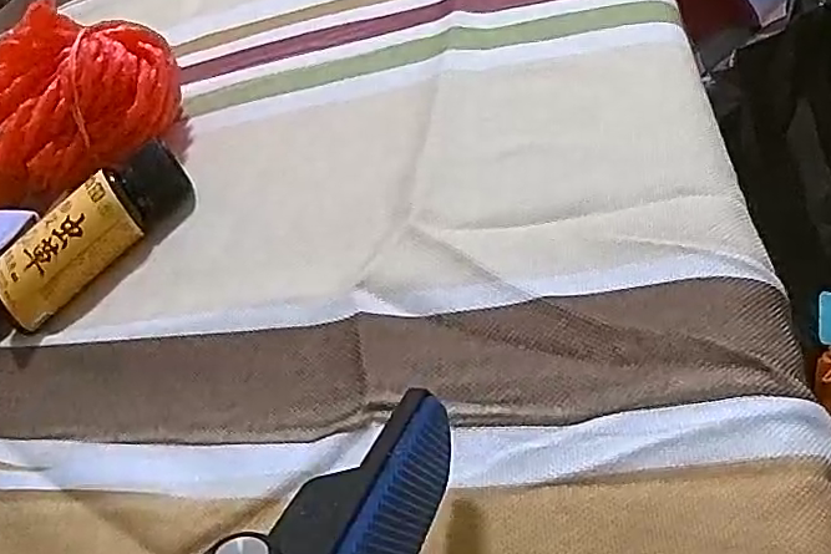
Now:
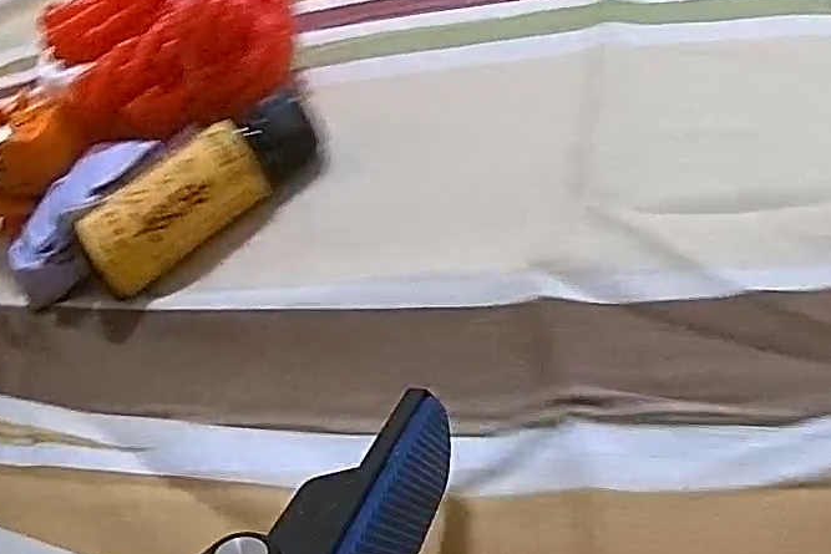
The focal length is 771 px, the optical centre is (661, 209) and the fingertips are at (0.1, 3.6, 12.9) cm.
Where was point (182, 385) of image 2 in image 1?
[75, 410]
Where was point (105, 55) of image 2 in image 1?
[9, 117]
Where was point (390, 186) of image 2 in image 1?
[246, 220]
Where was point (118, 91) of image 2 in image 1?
[22, 149]
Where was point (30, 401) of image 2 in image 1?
out of view
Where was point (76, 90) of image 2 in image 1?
out of view
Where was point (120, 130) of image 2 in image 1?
[26, 185]
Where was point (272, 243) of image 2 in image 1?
[145, 279]
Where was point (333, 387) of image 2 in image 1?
[190, 406]
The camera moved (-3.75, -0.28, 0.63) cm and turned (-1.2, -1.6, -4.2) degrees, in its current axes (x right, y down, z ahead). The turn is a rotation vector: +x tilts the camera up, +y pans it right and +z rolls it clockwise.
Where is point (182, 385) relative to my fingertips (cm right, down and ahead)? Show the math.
In image 1: (75, 410)
Lens distortion: too large to triangulate
Depth by eye ≈ 14.5 cm
Right of the camera ≈ -10.7 cm
Down from the camera ≈ 3.9 cm
Offset = (right, down, depth) - fingertips = (-10.7, 3.9, 14.5) - (0.1, 3.6, 12.9) = (-10.8, 0.3, 1.6) cm
Between the fingers? no
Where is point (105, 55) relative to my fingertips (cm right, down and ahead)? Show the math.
In image 1: (9, 117)
Lens distortion: too large to triangulate
Depth by eye ≈ 17.0 cm
Right of the camera ≈ -15.5 cm
Down from the camera ≈ -4.3 cm
Offset = (right, down, depth) - fingertips = (-15.5, -4.3, 17.0) - (0.1, 3.6, 12.9) = (-15.6, -7.9, 4.1) cm
Between the fingers? no
